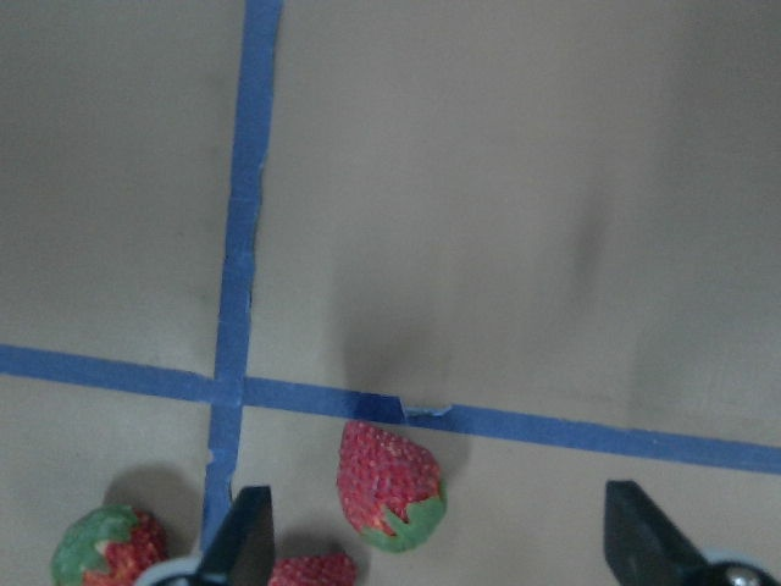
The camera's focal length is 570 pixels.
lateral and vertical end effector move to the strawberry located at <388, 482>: 0.5 inches to the left and 0.2 inches up
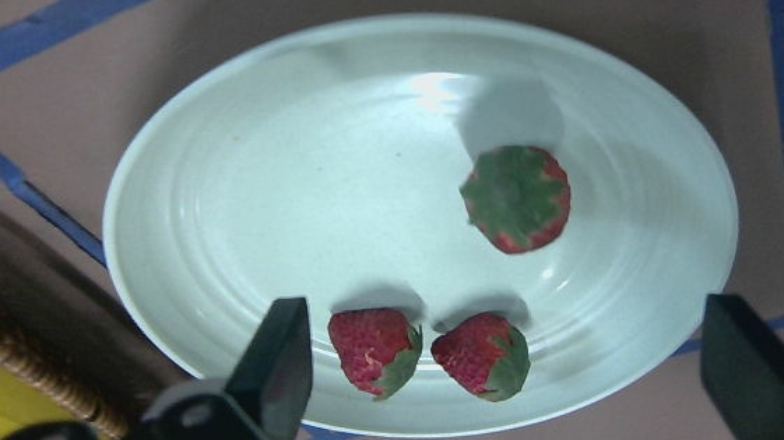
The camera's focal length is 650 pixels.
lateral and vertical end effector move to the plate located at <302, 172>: 2.4 inches to the left and 0.9 inches up
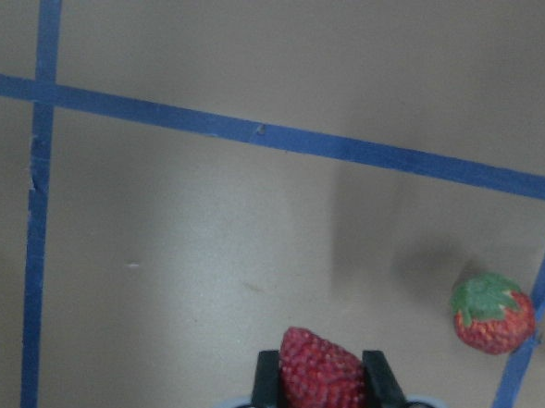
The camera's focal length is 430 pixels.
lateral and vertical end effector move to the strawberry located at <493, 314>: 2.6 inches to the right and 0.9 inches up
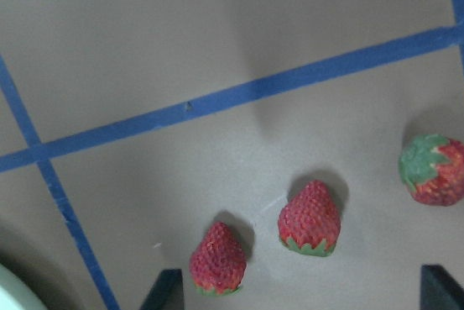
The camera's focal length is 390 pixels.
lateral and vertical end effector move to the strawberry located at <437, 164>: 2.3 inches to the right and 1.8 inches up
